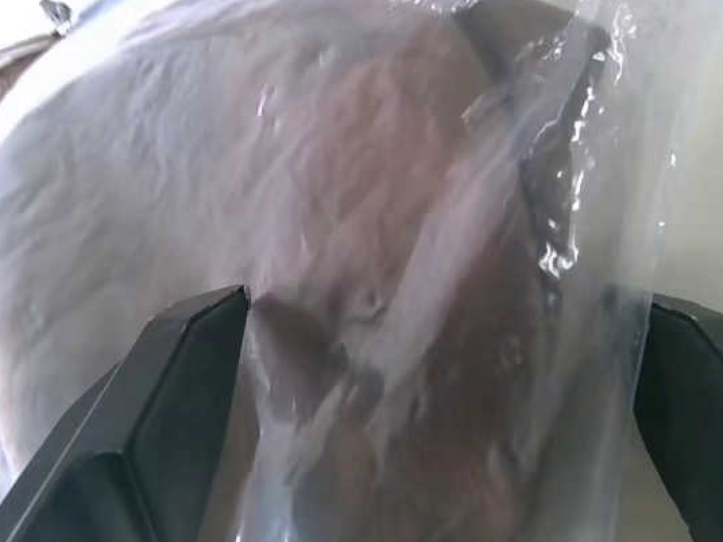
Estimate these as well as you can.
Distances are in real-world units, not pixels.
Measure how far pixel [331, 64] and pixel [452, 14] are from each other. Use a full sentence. As the crow flies, pixel [331, 64] to pixel [452, 14] is 2.7 centimeters.
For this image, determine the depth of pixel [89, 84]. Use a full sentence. Pixel [89, 84] appears at a camera distance of 12.3 centimeters.
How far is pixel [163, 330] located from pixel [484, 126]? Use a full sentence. distance from pixel [163, 330] to pixel [484, 126] is roughly 6.6 centimeters
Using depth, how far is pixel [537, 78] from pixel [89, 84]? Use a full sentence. The actual distance between pixel [537, 78] and pixel [89, 84] is close to 9.9 centimeters.
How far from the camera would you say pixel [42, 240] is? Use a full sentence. Along the camera's viewing axis, pixel [42, 240] is 11.1 centimeters out.
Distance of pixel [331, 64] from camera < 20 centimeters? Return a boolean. true
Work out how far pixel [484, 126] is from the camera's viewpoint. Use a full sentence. The camera is separated from pixel [484, 126] by 9.8 centimeters.
